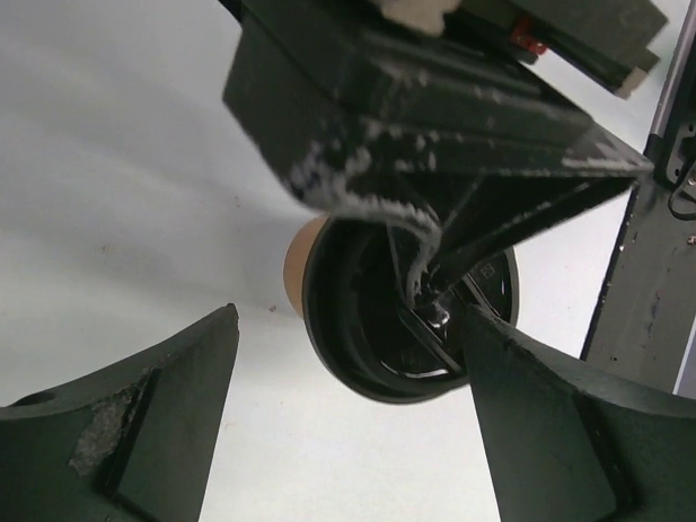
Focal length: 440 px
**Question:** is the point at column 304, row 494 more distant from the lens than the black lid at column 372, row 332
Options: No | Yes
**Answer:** Yes

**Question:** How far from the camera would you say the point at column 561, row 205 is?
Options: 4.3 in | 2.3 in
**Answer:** 4.3 in

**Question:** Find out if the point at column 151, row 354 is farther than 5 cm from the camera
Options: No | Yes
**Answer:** Yes

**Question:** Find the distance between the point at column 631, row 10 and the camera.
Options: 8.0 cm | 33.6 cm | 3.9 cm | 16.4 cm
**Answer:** 8.0 cm

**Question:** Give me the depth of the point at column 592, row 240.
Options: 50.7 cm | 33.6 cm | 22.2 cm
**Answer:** 33.6 cm

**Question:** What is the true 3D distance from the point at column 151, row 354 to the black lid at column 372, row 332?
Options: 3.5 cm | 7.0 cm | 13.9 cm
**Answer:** 7.0 cm

